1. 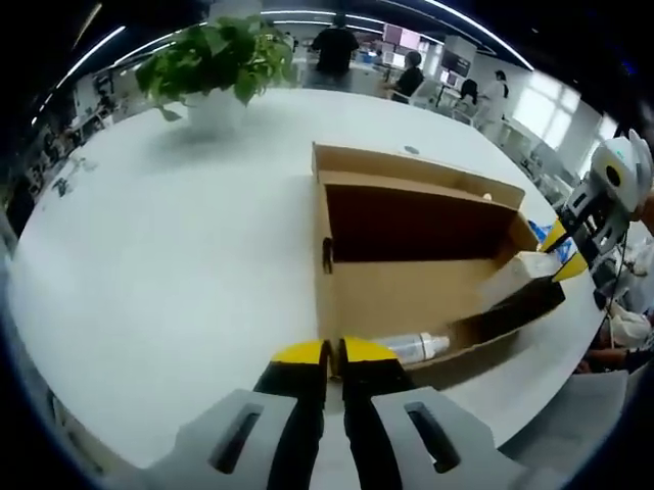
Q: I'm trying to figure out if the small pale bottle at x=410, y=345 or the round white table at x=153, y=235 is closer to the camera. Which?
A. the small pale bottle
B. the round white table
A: A. the small pale bottle
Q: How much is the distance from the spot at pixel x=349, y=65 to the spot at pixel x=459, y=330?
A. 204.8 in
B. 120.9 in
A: B. 120.9 in
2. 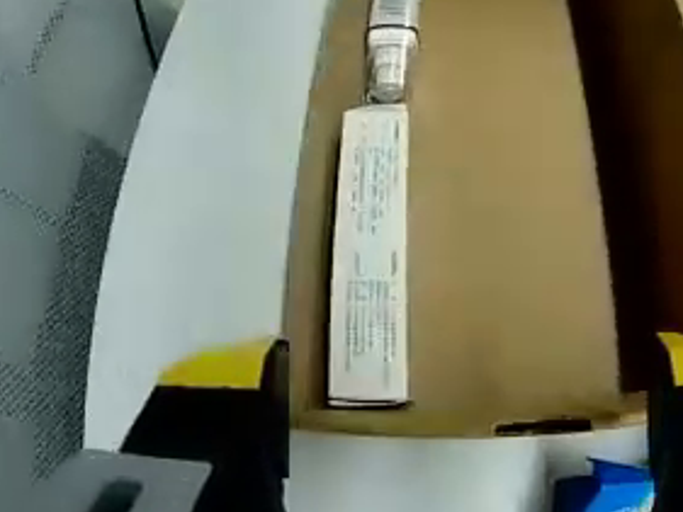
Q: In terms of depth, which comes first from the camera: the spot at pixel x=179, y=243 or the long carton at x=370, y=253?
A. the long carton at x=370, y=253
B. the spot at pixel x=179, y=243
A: A. the long carton at x=370, y=253
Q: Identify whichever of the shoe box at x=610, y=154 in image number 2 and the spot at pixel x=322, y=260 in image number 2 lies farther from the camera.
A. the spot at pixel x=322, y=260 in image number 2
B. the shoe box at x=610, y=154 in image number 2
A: B. the shoe box at x=610, y=154 in image number 2
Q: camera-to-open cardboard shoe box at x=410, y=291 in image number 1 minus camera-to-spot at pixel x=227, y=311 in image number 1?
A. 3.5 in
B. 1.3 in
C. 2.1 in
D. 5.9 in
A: B. 1.3 in
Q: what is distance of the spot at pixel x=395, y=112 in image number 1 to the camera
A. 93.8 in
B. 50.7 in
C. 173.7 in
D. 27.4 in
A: D. 27.4 in
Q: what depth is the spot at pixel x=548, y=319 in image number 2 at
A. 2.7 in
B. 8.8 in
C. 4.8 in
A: B. 8.8 in
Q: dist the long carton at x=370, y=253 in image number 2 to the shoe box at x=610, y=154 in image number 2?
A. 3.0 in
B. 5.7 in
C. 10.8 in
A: B. 5.7 in
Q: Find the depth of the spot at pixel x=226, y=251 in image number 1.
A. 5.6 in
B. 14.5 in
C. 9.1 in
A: C. 9.1 in
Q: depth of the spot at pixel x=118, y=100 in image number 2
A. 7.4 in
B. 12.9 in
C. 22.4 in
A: B. 12.9 in
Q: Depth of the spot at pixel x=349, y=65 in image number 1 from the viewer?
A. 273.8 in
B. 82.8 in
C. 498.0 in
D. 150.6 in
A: B. 82.8 in
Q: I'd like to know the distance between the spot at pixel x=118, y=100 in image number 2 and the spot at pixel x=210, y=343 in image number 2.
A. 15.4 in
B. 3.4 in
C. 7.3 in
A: C. 7.3 in
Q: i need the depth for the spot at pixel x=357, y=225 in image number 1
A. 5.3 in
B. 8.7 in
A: B. 8.7 in
